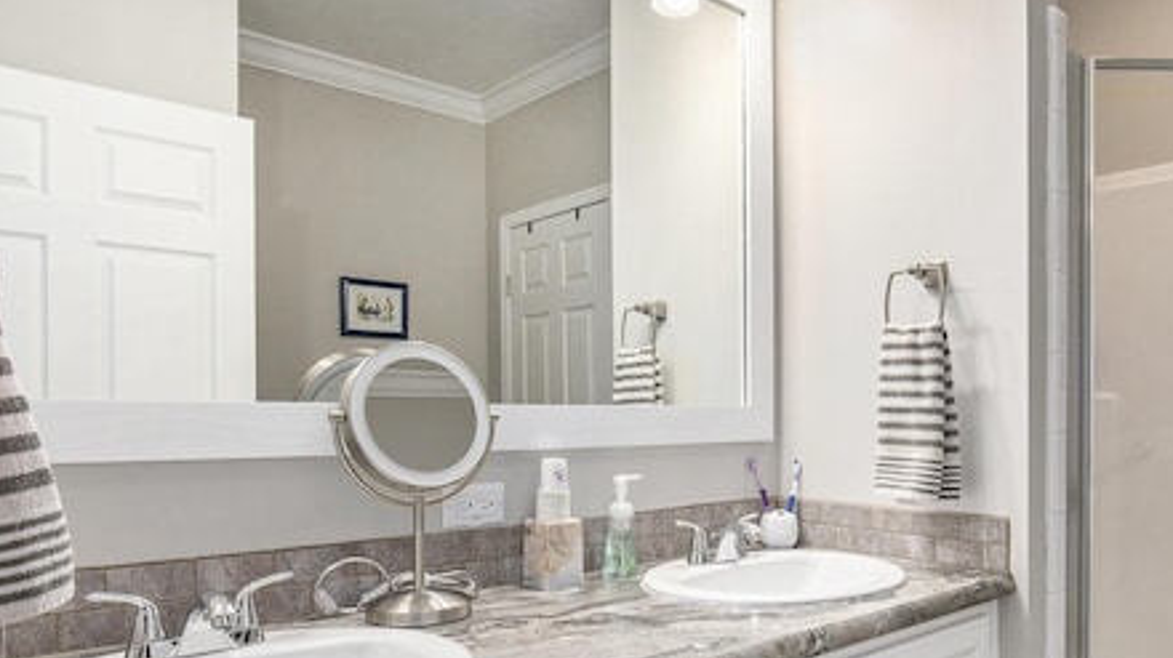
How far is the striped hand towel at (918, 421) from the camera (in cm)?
167.2
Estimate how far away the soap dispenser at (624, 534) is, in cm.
165.4
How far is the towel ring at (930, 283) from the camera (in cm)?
175.3
